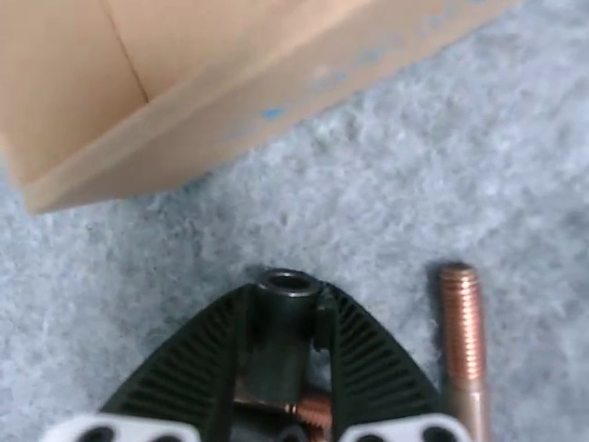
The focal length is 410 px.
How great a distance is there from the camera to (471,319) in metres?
0.12

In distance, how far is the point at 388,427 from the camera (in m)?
0.07

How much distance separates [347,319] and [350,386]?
23mm

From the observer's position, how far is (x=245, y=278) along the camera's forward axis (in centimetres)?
15.3

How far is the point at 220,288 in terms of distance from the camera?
0.16 meters

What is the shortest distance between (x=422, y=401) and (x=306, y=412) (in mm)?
58

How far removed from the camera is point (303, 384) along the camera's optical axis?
0.411 feet

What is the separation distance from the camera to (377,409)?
8.2 centimetres

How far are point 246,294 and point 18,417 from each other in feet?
0.58

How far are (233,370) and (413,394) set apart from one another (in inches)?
1.55

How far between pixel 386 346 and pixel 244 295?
4.3cm

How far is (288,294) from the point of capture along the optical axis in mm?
113

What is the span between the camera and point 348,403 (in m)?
0.08

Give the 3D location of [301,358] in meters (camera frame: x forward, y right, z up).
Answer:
(0.120, -0.001, -0.040)

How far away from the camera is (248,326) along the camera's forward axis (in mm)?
114

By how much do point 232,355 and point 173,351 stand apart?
0.043 ft

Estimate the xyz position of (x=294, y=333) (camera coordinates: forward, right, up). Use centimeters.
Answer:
(11.6, -0.3, -3.1)

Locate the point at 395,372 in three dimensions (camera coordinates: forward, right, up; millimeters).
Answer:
(90, 19, -33)
